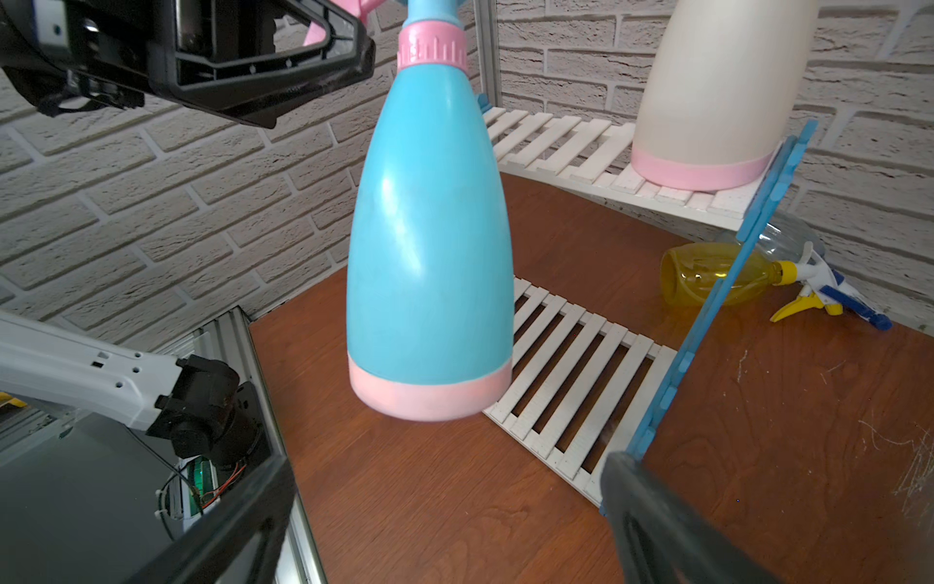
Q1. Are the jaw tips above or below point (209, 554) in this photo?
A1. In the photo, the jaw tips are above point (209, 554).

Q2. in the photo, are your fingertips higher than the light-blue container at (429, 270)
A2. No.

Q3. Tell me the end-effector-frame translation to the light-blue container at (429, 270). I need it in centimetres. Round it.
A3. Estimate: 1 centimeter to the left, 4 centimeters up and 5 centimeters forward.

